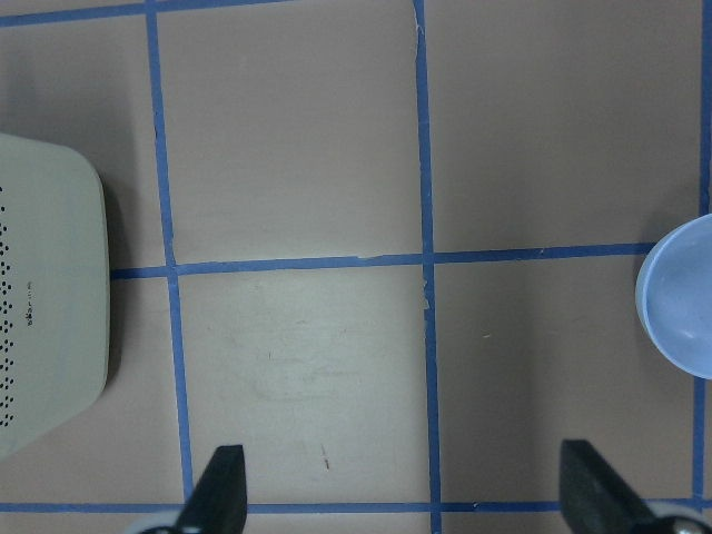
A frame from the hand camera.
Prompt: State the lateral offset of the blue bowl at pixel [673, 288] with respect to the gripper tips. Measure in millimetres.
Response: 259 to the right

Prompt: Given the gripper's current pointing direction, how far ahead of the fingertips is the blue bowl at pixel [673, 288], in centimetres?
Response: 29.2

